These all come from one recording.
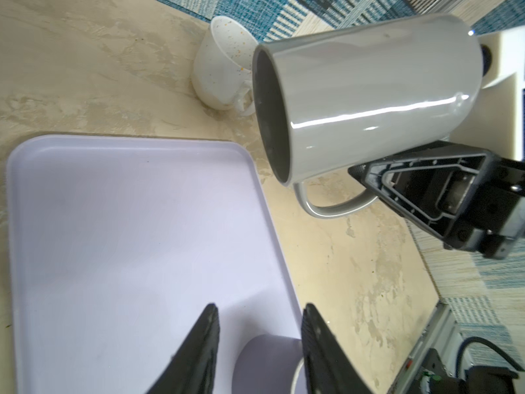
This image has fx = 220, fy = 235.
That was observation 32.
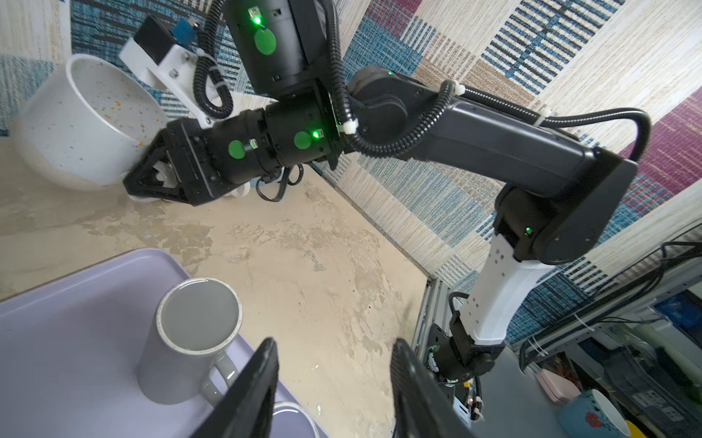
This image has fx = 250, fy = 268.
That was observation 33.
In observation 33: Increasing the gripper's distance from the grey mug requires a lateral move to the right.
